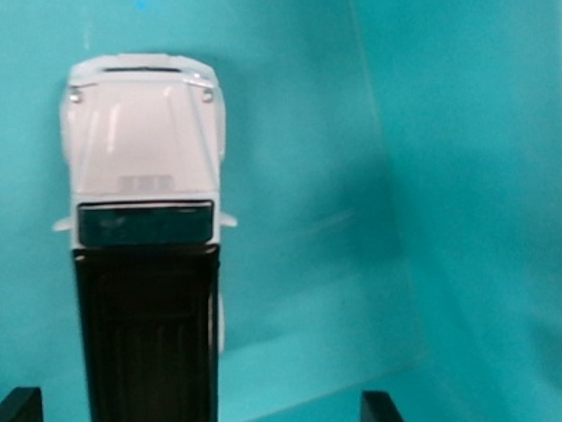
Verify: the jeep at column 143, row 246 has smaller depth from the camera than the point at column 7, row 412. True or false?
false
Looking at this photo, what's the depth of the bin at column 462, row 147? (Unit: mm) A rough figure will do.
about 160 millimeters
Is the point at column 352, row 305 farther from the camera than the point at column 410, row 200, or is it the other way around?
the point at column 352, row 305
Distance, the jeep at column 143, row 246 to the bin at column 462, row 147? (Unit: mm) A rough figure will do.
about 97 millimeters
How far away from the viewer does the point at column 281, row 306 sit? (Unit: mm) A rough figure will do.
about 235 millimeters
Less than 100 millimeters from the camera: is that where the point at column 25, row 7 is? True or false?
false
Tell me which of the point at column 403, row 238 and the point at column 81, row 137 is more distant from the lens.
the point at column 403, row 238
